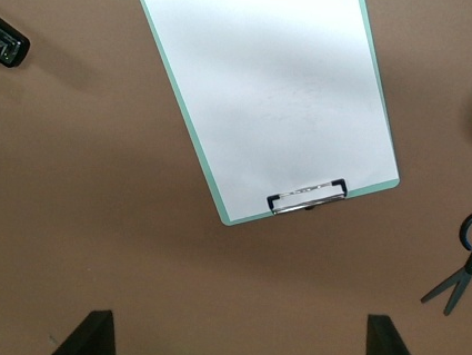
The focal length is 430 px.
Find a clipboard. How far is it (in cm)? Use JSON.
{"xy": [255, 9], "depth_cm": 44.4}
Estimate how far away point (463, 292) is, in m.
0.557
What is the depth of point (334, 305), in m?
0.579
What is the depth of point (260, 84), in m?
0.472
